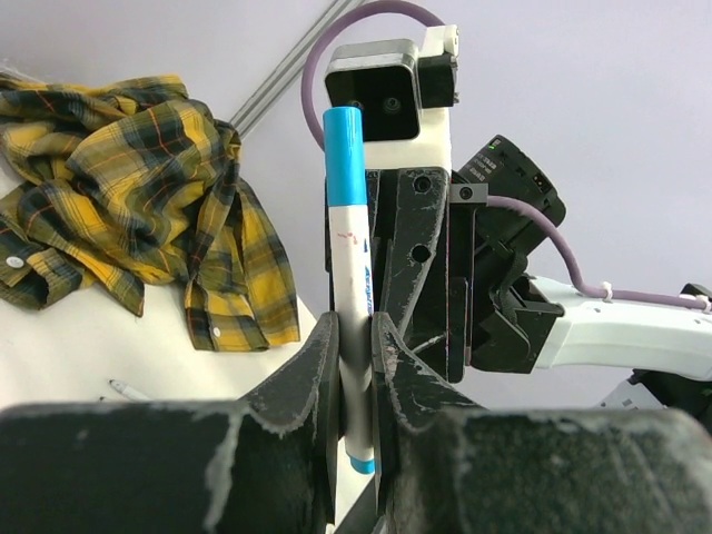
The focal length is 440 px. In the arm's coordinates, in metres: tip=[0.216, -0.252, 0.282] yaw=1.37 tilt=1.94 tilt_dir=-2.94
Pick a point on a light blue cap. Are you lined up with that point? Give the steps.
Light blue cap: at (362, 466)
Spot straight below the gripper: below the image
Error right in the image ≈ 0.028 m
Error up in the image ≈ -0.026 m (as if seen from straight overhead; perspective puts the point's pixel above the landing spot)
Image right, in the arm's axes = (cos(yaw), sin(yaw)) = (cos(1.37), sin(1.37)) = (0.199, 0.980)
Image up, in the arm's axes = (-sin(yaw), cos(yaw)) = (-0.980, 0.199)
Move = error right × image right + error up × image up = 0.028 × (0.199, 0.980) + (-0.026) × (-0.980, 0.199) = (0.031, 0.022) m
Target = tip + move = (0.216, -0.252) + (0.031, 0.022) = (0.247, -0.230) m
Distance to move = √(0.031² + 0.022²) = 0.038 m
Lined up (within 0.02 m)? 0.038 ≥ 0.02, so no
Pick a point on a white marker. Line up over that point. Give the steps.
White marker: at (122, 388)
Spot straight below the gripper: below the image
Error right in the image ≈ -0.034 m
Error up in the image ≈ 0.192 m
Image right, in the arm's axes = (cos(yaw), sin(yaw)) = (cos(1.37), sin(1.37)) = (0.199, 0.980)
Image up, in the arm's axes = (-sin(yaw), cos(yaw)) = (-0.980, 0.199)
Move = error right × image right + error up × image up = -0.034 × (0.199, 0.980) + 0.192 × (-0.980, 0.199) = (-0.195, 0.005) m
Target = tip + move = (0.216, -0.252) + (-0.195, 0.005) = (0.021, -0.247) m
Distance to move = √((-0.195)² + 0.005²) = 0.195 m
Lined up to begin with (within 0.02 m)? 0.195 ≥ 0.02, so no
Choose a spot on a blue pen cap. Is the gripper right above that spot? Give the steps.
Blue pen cap: at (345, 155)
Spot straight below the gripper: below the image
Error right in the image ≈ -0.042 m
Error up in the image ≈ 0.001 m
Image right, in the arm's axes = (cos(yaw), sin(yaw)) = (cos(1.37), sin(1.37)) = (0.199, 0.980)
Image up, in the arm's axes = (-sin(yaw), cos(yaw)) = (-0.980, 0.199)
Move = error right × image right + error up × image up = -0.042 × (0.199, 0.980) + 0.001 × (-0.980, 0.199) = (-0.009, -0.041) m
Target = tip + move = (0.216, -0.252) + (-0.009, -0.041) = (0.207, -0.293) m
Distance to move = √((-0.009)² + (-0.041)²) = 0.042 m
Lined up (within 0.02 m)? 0.042 ≥ 0.02, so no
